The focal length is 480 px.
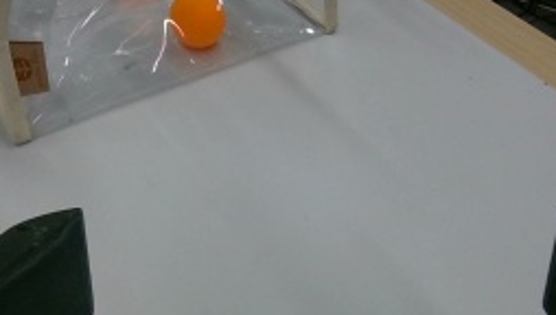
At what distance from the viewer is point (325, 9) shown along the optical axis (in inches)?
14.99

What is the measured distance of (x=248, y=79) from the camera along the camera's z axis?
343 millimetres

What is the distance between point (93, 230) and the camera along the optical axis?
9.84 inches

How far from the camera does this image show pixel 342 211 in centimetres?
27.2

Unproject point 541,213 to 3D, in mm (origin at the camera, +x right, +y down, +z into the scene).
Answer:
(158, 34, 283)

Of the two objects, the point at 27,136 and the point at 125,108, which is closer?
the point at 27,136

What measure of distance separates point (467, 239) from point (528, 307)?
0.046 m

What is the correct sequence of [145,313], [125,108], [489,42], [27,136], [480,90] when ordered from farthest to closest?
[489,42], [480,90], [125,108], [27,136], [145,313]

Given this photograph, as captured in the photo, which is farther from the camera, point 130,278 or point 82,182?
point 82,182

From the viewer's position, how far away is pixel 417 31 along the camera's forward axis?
40.3 cm

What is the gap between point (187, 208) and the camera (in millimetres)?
264

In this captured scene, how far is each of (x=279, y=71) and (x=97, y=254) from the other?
0.185 m

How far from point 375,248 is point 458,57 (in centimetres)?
20.1

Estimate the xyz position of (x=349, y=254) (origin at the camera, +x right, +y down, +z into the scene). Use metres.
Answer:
(0.038, 0.052, 0.252)

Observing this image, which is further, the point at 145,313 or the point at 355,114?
the point at 355,114

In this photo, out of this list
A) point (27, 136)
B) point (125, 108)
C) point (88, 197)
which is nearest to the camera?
point (88, 197)

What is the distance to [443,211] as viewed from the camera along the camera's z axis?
0.912 ft

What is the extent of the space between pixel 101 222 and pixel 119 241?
0.055ft

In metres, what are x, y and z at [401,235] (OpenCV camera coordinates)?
(0.069, 0.044, 0.264)

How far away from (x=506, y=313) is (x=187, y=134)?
20.9cm

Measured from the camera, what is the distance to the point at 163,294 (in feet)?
0.751

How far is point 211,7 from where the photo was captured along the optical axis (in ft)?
1.122

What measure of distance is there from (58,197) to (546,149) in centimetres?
30.9
